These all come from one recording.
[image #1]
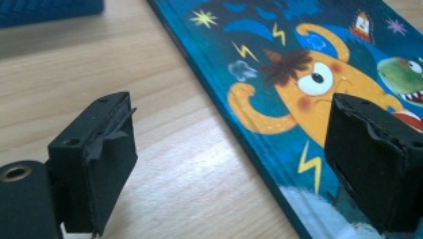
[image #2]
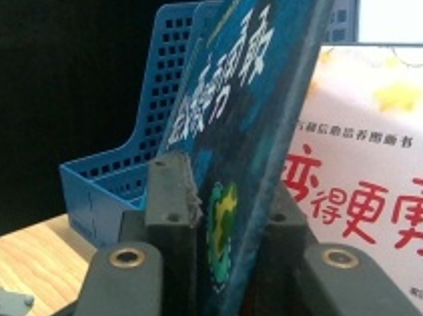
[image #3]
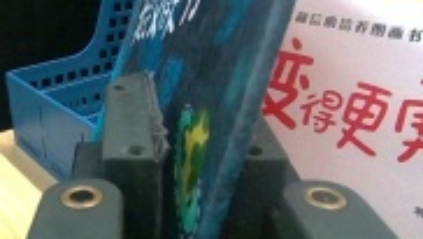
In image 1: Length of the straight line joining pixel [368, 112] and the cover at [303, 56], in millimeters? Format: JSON {"value_mm": 118}
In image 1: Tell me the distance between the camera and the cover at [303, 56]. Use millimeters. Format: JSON {"value_mm": 197}
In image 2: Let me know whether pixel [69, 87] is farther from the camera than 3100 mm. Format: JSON {"value": false}
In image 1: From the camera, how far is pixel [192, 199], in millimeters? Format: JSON {"value_mm": 132}
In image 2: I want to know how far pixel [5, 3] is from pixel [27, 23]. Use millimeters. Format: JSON {"value_mm": 74}
